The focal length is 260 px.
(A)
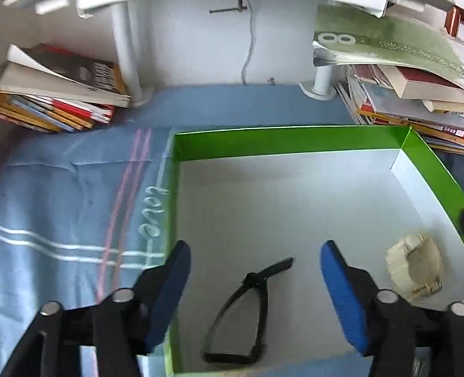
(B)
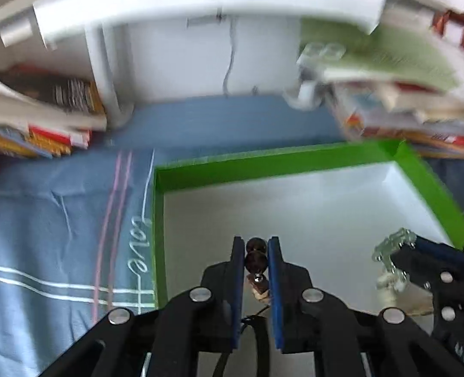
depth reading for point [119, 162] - 33cm
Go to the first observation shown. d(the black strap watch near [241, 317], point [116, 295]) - 15cm
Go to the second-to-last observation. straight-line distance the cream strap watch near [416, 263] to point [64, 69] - 53cm
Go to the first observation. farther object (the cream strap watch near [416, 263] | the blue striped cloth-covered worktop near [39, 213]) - the blue striped cloth-covered worktop
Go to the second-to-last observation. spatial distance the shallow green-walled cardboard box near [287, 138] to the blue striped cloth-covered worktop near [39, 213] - 31cm
